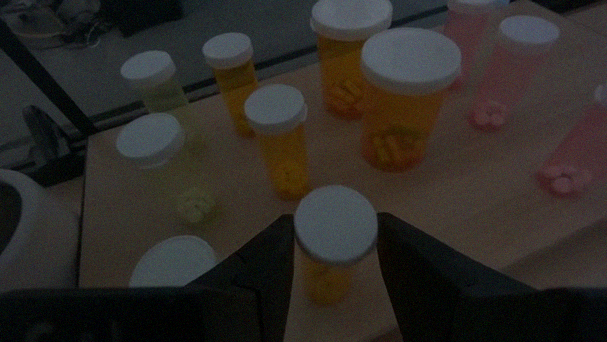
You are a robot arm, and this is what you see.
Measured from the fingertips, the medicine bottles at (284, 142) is 5.0 centimetres away.
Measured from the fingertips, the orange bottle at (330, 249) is 2.0 centimetres away.
